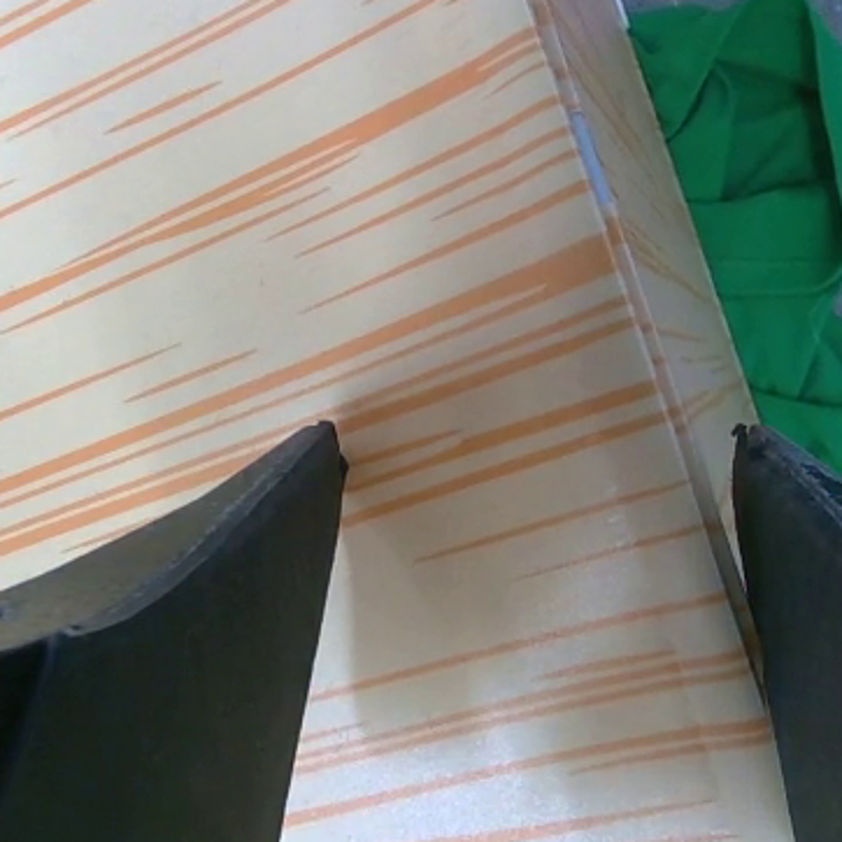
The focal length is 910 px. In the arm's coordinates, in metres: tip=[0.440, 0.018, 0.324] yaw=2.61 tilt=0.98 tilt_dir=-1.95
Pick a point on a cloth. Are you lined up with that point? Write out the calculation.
Cloth: pixel (789, 159)
Where the gripper would land if lowered vertically: (532, 456)
Gap right in the picture ≈ 0.057 m
Gap up in the picture ≈ 0.130 m
Picture right, in the arm's axes = (cos(yaw), sin(yaw)) = (cos(2.61), sin(2.61)) = (-0.862, 0.507)
Picture up, in the arm's axes = (-sin(yaw), cos(yaw)) = (-0.507, -0.862)
Move = gap right × picture right + gap up × picture up = 0.057 × (-0.862, 0.507) + 0.130 × (-0.507, -0.862) = (-0.115, -0.083) m
New position = tip + move = (0.440, 0.018) + (-0.115, -0.083) = (0.325, -0.065) m
Length of the move = √((-0.115)² + (-0.083)²) = 0.142 m
Lined up (within 0.02 m)? 0.142 ≥ 0.02, so no
